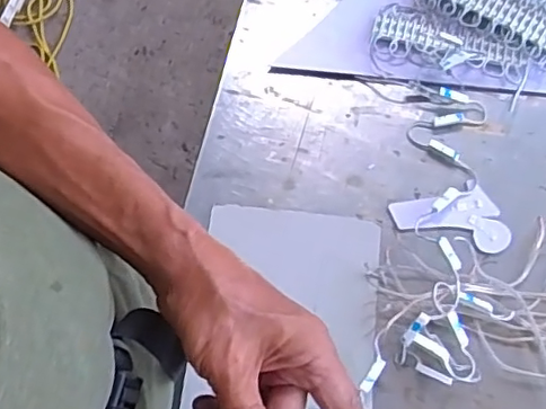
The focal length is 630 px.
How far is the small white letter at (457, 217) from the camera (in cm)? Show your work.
Edges: (388, 205), (511, 239)
Actual size: about 10.3 cm
Size in the image = sqrt((511 - 388)^2 + (239 - 205)^2) = 128 px
Distance = focal length * actual size / size in the image = 630 * 10.3 / 128 = 50.7 cm
